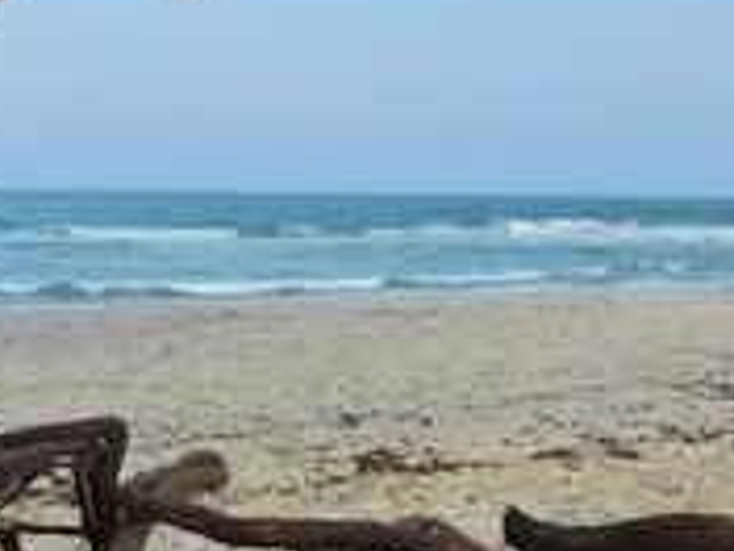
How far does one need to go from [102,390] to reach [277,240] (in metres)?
32.5

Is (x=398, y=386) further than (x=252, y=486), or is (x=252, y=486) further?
(x=398, y=386)

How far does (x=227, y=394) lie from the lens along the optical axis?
37.2 feet

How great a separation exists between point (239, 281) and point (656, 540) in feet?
85.8

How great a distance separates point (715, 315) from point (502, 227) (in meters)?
35.8

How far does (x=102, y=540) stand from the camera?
3532 mm

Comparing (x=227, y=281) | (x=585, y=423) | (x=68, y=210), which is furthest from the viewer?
(x=68, y=210)

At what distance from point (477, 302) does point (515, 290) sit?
15.3ft

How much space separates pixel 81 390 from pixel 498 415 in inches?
130

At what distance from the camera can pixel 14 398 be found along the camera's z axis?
11208 mm

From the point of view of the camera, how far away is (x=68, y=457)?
3573 mm

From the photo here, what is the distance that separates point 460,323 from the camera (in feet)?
57.0

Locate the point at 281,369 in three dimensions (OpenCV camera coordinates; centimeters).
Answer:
(-65, 71, 1300)

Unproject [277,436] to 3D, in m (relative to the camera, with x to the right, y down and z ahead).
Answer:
(-0.47, 0.84, 8.99)

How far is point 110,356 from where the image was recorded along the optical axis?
14179 millimetres

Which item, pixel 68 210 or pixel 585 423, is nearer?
pixel 585 423

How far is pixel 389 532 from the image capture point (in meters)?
2.89

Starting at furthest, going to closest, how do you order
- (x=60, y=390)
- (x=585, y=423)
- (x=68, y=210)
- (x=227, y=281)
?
(x=68, y=210) > (x=227, y=281) > (x=60, y=390) > (x=585, y=423)

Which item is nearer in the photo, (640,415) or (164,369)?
(640,415)

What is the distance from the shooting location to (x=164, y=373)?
1283 centimetres

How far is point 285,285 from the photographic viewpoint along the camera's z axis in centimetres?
2735

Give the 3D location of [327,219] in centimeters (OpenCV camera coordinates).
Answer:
(-140, -194, 5920)

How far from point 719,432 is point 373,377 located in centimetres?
403
